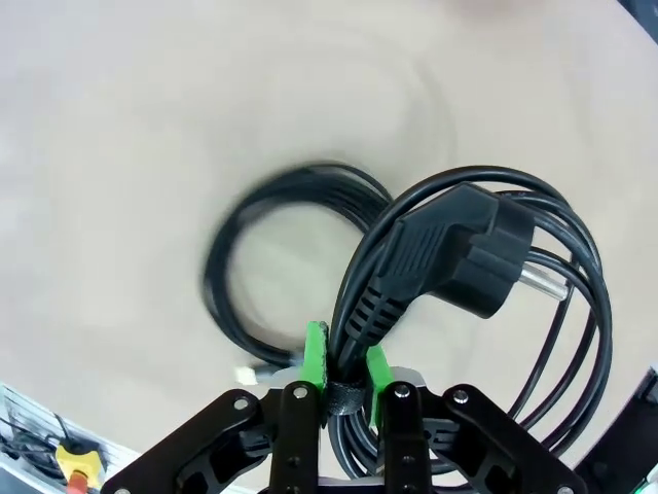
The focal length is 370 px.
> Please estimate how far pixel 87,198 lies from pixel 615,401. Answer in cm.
60.3 cm.
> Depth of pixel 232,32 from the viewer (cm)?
20.8 cm.
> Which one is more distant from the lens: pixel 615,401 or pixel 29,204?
Pixel 615,401.
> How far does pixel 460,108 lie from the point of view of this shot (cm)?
23.2 cm.
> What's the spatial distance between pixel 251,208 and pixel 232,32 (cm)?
11.9 cm.
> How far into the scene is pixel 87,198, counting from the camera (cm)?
23.7 cm.
